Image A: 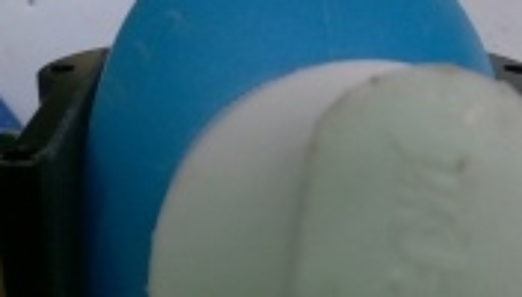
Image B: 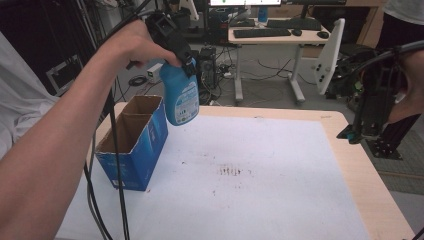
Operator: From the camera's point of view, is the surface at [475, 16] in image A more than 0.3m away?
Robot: yes
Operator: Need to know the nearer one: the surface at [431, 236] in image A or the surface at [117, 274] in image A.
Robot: surface at [431, 236] in image A
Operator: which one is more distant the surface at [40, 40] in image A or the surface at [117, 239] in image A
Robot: surface at [40, 40] in image A
